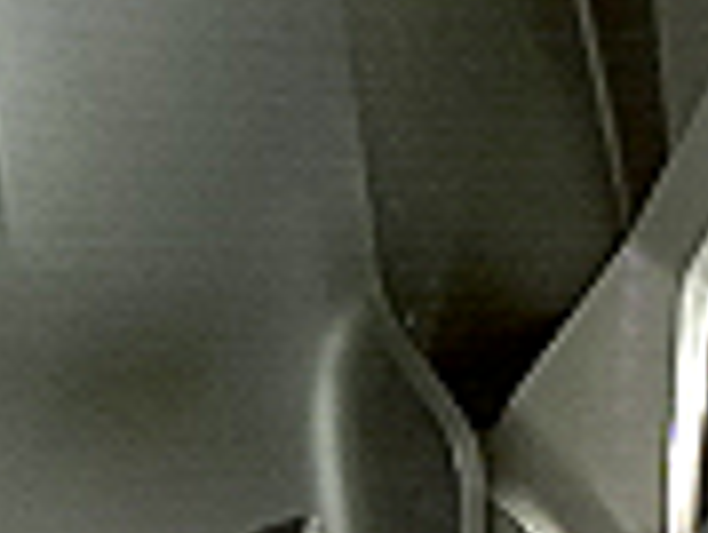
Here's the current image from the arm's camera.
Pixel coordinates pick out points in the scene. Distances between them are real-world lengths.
Quick check: how far is pixel (x=377, y=425) from pixel (x=314, y=377)? 2.8 centimeters
What's the depth to pixel (x=433, y=521)? 24.5 centimeters
camera to pixel (x=155, y=91) distance pls 22.6 centimeters
What's the depth to pixel (x=314, y=377)? 25.3 centimeters
Has pixel (x=377, y=425) got more than 10 centimeters of space between it and the camera? (Y/N) Y
distance from camera to pixel (x=202, y=178)? 23.4 centimeters
How far off is pixel (x=163, y=19) from whoever took this picture? 22.6 centimeters
